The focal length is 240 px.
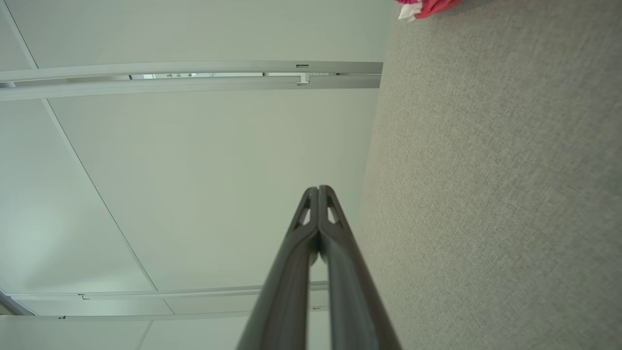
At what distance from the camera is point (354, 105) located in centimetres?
69.7

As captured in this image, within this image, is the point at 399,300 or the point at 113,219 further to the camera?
the point at 113,219

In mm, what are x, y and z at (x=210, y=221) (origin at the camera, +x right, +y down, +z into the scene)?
(-368, 170, 864)

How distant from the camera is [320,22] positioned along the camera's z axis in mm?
598

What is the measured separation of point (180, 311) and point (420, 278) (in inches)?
48.99

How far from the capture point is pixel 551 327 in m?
0.115

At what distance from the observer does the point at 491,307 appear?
0.510ft

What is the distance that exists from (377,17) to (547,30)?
589 millimetres

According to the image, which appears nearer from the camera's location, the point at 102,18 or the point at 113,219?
the point at 102,18

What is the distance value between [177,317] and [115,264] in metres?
0.380

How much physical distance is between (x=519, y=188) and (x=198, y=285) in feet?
3.922

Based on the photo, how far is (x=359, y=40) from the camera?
62.2 cm

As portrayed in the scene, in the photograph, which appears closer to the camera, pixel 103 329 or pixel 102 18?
pixel 102 18

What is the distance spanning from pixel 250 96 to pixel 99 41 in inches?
15.99

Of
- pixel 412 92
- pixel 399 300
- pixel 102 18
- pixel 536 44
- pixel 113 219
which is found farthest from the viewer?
pixel 113 219

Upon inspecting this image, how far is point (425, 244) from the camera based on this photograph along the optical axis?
23.2cm

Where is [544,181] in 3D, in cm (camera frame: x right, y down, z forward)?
(12.0, 0.3, 11.7)

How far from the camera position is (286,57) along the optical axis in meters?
0.641

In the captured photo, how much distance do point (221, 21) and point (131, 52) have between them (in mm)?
256

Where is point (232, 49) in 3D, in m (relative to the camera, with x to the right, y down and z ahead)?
(-0.210, -0.334, 0.621)

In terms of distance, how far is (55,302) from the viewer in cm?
103.7

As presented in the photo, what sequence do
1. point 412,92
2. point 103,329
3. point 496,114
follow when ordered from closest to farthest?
point 496,114 → point 412,92 → point 103,329

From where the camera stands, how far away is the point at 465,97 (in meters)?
0.171
